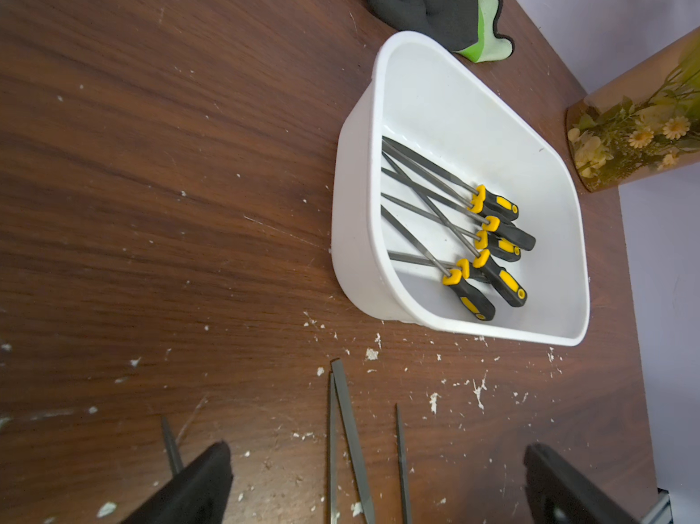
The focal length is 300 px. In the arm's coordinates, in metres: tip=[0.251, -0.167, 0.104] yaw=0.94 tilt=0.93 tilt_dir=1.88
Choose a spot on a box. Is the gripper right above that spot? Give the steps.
Box: pixel (363, 248)
Spot straight below the gripper: (274, 411)
Error right in the image: about 0.019 m
Error up in the image: about 0.074 m
Image right, in the arm's axes = (cos(yaw), sin(yaw)) = (cos(0.94), sin(0.94)) = (0.590, 0.808)
Image up, in the arm's axes = (-sin(yaw), cos(yaw)) = (-0.808, 0.590)
Move = error right * image right + error up * image up = 0.019 * (0.590, 0.808) + 0.074 * (-0.808, 0.590) = (-0.049, 0.059) m
New position = tip + move = (0.251, -0.167) + (-0.049, 0.059) = (0.202, -0.108) m
Length of the move = sqrt((-0.049)^2 + 0.059^2) = 0.077 m
Lined up (within 0.02 m)? 0.077 >= 0.02, so no
